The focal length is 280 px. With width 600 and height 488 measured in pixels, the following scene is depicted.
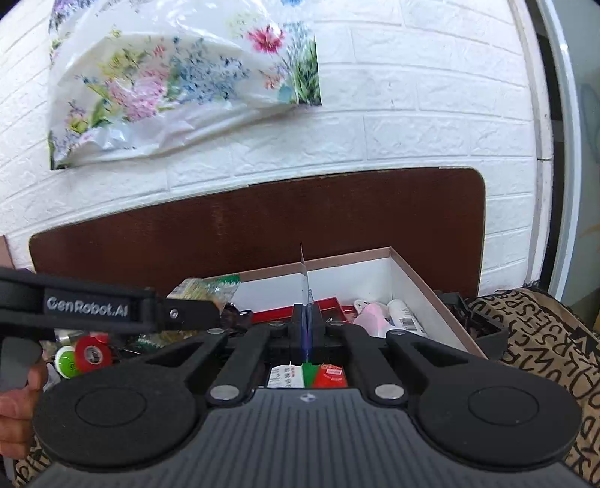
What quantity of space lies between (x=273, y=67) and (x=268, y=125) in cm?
9.5

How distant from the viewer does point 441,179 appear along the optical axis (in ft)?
1.23

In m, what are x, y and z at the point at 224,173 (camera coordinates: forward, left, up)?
(0.385, 0.121, 0.102)

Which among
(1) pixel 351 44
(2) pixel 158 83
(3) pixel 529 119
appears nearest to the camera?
(2) pixel 158 83

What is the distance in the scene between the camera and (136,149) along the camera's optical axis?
345 mm

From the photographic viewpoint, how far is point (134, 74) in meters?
0.28

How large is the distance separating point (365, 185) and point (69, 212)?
19.97 inches

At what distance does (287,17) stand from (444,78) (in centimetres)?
27.0

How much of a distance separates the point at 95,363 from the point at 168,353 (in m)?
0.45

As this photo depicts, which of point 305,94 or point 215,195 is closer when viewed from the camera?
point 305,94

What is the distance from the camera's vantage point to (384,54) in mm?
350

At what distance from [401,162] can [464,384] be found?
40.1 cm

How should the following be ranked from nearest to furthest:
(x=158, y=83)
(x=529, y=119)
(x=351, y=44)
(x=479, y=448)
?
(x=479, y=448)
(x=158, y=83)
(x=351, y=44)
(x=529, y=119)

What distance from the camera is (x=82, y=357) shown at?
328mm

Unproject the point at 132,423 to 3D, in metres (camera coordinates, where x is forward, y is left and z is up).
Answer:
(0.039, 0.035, -0.036)

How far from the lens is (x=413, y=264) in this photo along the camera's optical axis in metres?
0.41

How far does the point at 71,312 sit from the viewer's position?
7.0 centimetres

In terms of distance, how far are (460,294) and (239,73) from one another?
480 millimetres

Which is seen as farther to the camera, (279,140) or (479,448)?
(279,140)

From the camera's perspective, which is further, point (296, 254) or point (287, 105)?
point (296, 254)

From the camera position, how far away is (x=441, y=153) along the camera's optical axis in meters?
0.41

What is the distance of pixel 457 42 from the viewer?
34.6 cm

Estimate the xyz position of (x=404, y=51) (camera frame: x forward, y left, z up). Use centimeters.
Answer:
(34.9, -15.4, 30.6)
